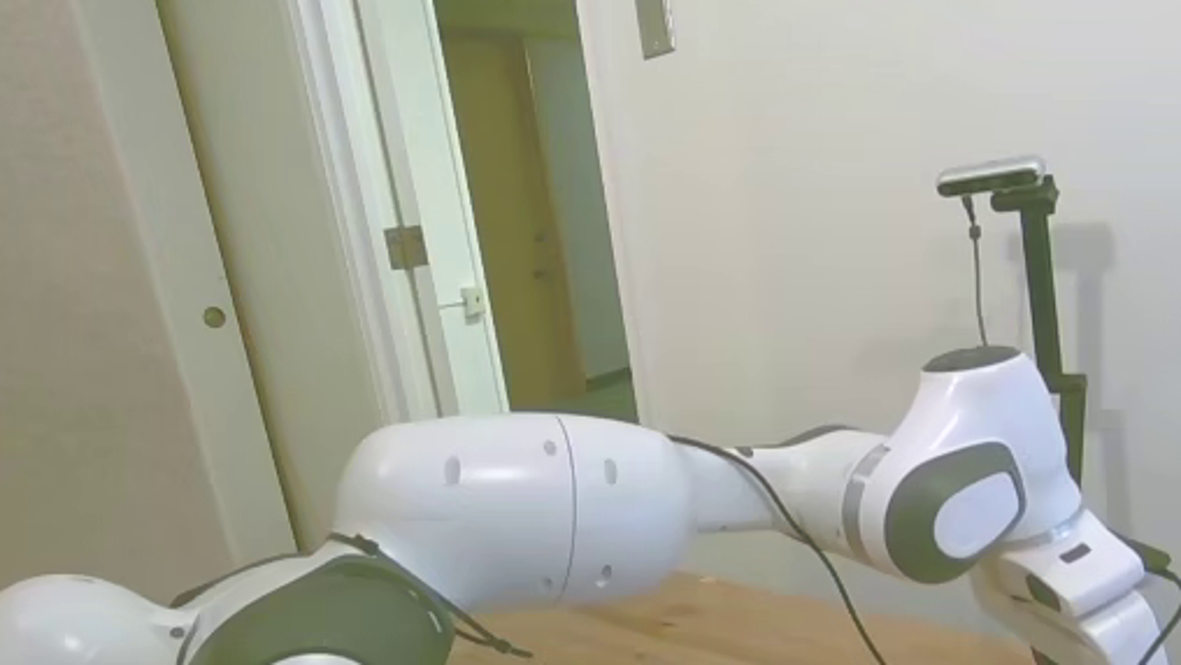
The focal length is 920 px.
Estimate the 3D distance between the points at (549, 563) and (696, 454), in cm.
18.2
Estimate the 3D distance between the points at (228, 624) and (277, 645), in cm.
3.5
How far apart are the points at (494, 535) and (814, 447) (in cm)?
29.4
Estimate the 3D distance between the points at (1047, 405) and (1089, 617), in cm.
14.4
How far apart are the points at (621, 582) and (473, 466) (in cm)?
10.2
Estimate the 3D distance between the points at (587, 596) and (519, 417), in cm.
10.3
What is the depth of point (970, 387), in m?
0.607
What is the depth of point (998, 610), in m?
0.760
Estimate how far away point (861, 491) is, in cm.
60.7
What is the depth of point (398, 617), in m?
0.412
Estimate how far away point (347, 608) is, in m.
0.397
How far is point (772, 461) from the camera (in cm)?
66.9
